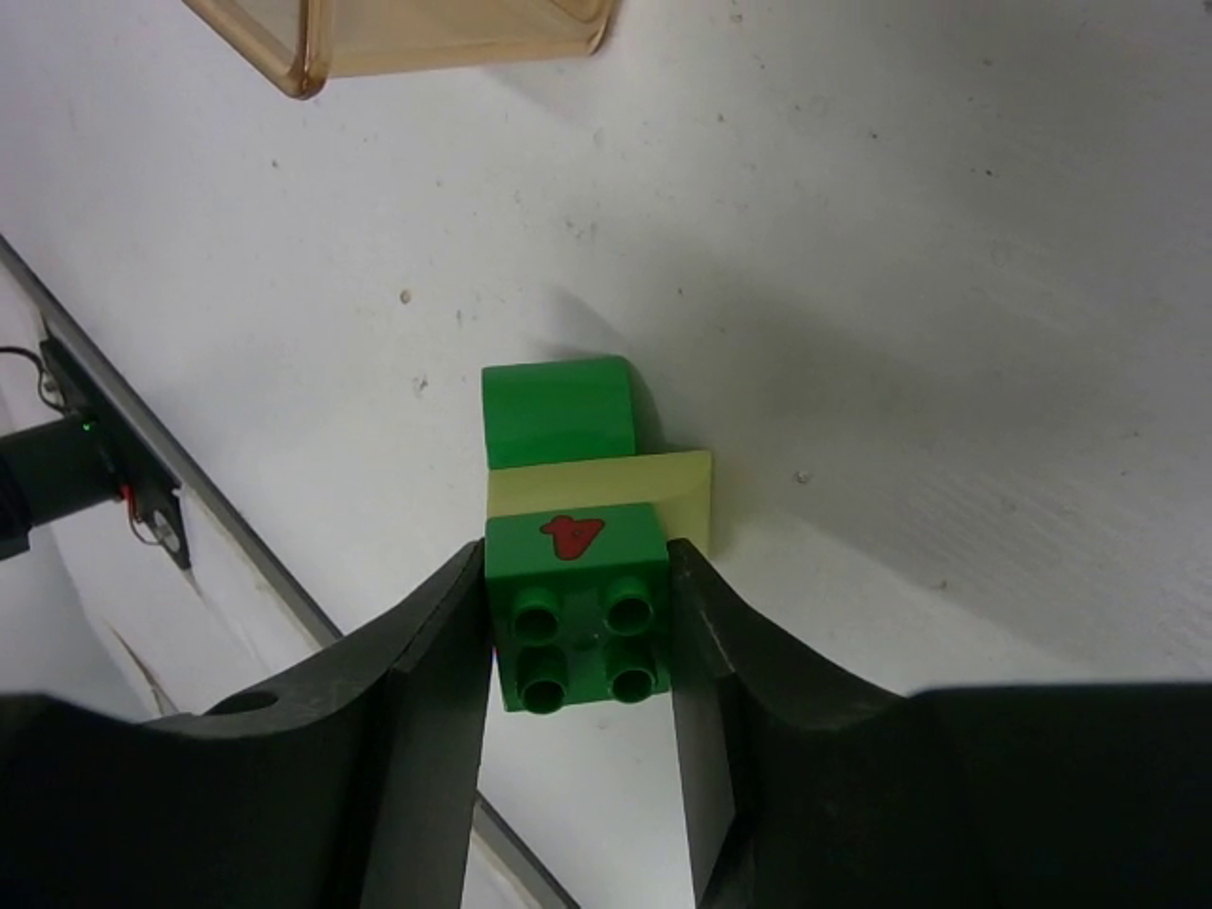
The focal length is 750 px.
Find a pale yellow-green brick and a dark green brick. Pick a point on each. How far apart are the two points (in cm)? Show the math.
Pale yellow-green brick: at (678, 497), depth ≈ 15.0 cm
Dark green brick: at (576, 603), depth ≈ 13.0 cm
Gap across the image ≈ 2.6 cm
Depth gap = 15.0 - 13.0 = 2.0 cm
Total distance = sqrt(gap across the image^2 + depth gap^2) = sqrt(2.6^2 + 2.0^2) = 3.3 cm
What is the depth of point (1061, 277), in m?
0.10
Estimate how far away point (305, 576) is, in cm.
37.0
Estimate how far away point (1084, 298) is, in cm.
10.5
